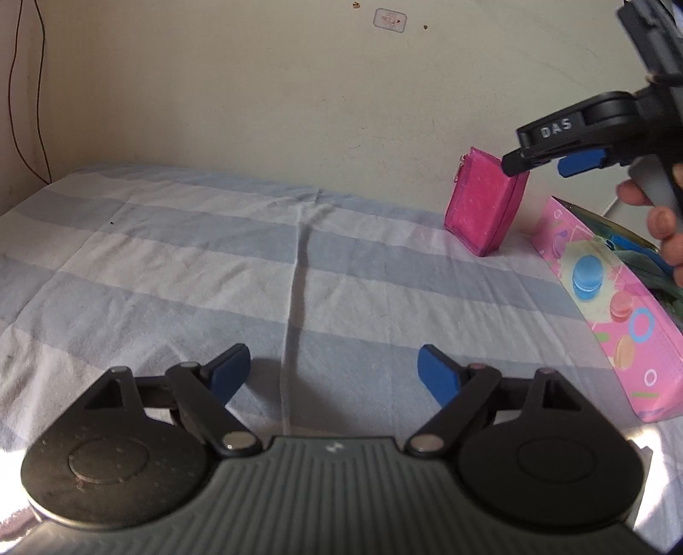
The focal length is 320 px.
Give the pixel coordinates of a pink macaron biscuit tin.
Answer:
[619,308]

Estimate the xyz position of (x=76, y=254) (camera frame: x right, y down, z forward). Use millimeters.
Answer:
(-206, -16, 194)

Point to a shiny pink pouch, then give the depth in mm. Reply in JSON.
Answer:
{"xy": [485, 209], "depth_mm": 282}

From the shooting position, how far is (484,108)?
29.7 centimetres

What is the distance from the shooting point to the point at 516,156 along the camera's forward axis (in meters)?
0.170

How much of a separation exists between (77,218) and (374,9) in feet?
1.208

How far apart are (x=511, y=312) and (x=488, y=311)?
24 millimetres

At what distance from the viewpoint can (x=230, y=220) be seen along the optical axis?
268mm

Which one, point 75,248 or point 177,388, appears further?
point 75,248

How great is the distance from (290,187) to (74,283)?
9.78 inches

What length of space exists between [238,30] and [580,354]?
456mm

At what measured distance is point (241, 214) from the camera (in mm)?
279

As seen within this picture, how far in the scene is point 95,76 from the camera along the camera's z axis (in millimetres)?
278

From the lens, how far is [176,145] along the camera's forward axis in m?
0.349

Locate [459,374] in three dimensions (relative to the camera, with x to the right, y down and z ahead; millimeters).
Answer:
(44, 34, 99)

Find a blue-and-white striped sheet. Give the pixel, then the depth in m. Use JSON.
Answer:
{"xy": [171, 265], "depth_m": 0.206}

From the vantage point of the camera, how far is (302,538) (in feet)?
0.119

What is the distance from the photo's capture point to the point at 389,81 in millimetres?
294

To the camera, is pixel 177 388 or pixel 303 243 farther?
pixel 303 243

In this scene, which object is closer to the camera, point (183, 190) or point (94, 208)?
point (94, 208)
